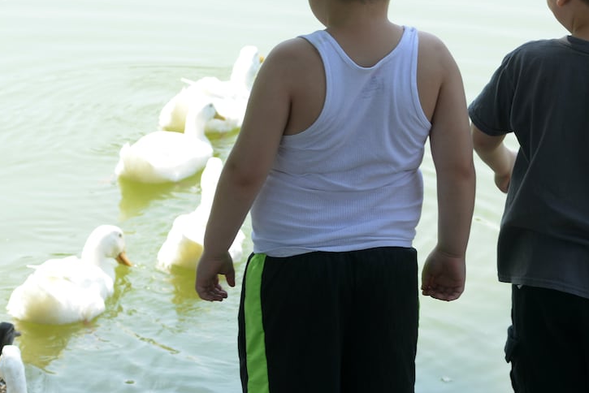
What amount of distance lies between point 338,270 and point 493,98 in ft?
2.62

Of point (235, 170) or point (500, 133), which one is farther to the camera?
point (500, 133)

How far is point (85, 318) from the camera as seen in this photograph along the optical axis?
22.6 feet

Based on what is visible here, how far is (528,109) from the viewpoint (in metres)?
3.34

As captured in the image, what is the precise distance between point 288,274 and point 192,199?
20.0 ft

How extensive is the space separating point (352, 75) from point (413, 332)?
67cm

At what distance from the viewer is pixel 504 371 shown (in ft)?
20.7

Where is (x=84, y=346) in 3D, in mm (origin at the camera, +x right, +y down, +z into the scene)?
(-1148, 818, 6717)

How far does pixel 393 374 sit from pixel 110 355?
3.79m

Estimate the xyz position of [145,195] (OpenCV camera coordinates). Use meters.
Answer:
(-1.08, -0.01, 8.92)

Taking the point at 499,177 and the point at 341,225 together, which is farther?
the point at 499,177

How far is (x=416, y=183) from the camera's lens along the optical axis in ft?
10.2

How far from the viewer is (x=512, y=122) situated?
3407mm

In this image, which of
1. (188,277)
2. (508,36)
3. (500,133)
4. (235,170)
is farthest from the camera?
(508,36)

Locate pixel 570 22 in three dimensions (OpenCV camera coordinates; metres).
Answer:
(0.75, -0.47, 3.33)

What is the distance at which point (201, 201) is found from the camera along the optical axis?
8.58 m

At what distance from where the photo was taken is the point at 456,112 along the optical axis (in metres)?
3.03

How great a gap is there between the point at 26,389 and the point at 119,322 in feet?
4.86

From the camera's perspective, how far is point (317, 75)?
2894mm

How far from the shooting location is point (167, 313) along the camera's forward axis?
7.14 meters

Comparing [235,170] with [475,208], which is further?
[475,208]

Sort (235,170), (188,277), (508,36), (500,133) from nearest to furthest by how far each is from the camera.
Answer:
(235,170), (500,133), (188,277), (508,36)

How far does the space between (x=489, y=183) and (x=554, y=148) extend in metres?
5.43
